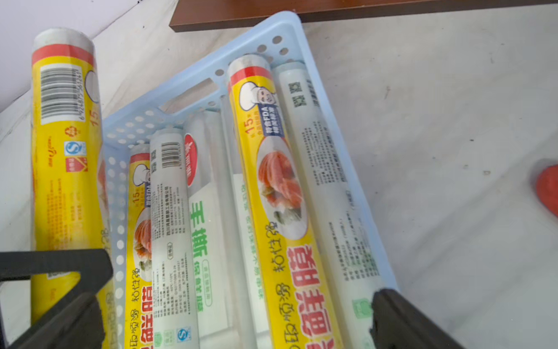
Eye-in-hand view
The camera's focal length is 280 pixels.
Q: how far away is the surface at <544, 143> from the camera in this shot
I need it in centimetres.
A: Looks like 22.0 cm.
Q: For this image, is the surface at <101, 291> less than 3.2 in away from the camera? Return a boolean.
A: False
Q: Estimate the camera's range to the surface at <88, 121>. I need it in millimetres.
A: 172 mm, roughly.
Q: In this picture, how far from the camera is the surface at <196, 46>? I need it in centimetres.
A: I'd estimate 38.2 cm.
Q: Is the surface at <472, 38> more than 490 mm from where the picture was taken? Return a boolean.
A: False
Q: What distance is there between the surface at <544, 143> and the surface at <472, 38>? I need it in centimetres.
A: Just about 9.2 cm.
